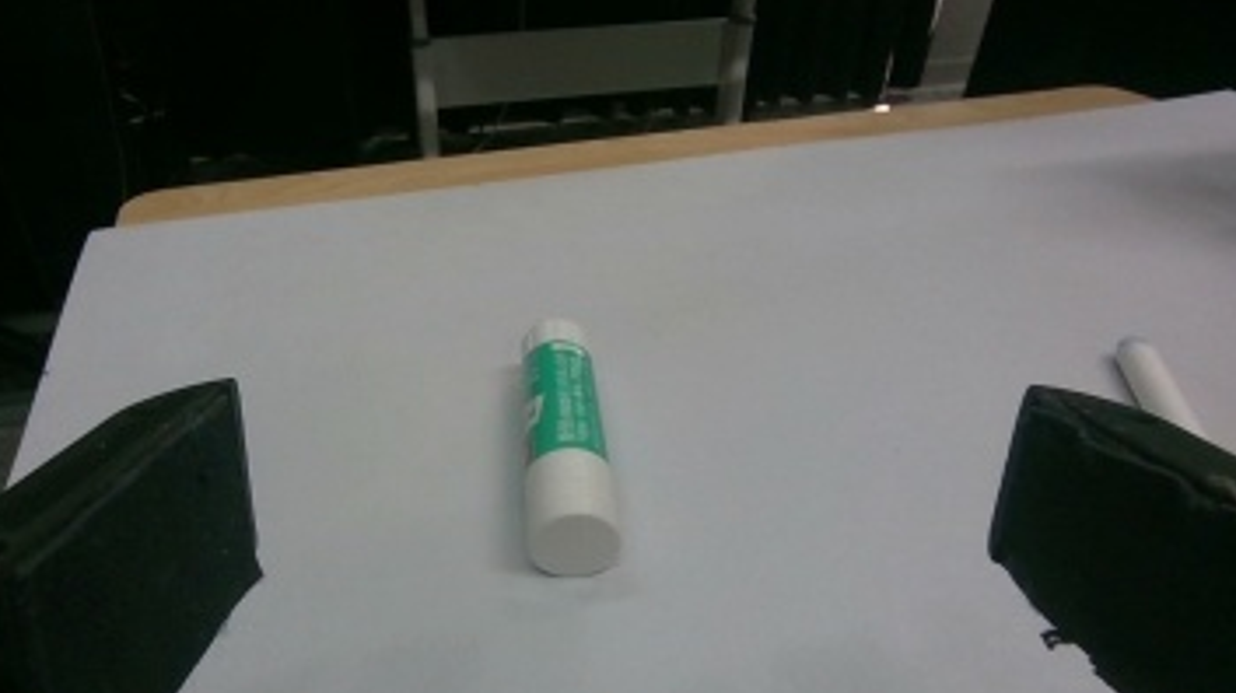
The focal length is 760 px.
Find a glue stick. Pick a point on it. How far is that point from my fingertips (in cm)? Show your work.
Where the fingertips would meet: at (614, 433), depth ≈ 11.4 cm
Glue stick: at (572, 537), depth ≈ 20.5 cm
Ahead = object depth − fingertip depth = 20.5 − 11.4 = 9.1 cm
Right of the fingertips ≈ -0.4 cm
Down from the fingertips ≈ 3.4 cm
Distance = √(ahead² + right² + down²) = √(9.1² + (-0.4)² + 3.4²) = 9.7 cm
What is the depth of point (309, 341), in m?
0.31
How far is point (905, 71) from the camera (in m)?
2.48
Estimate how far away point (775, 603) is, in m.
0.21
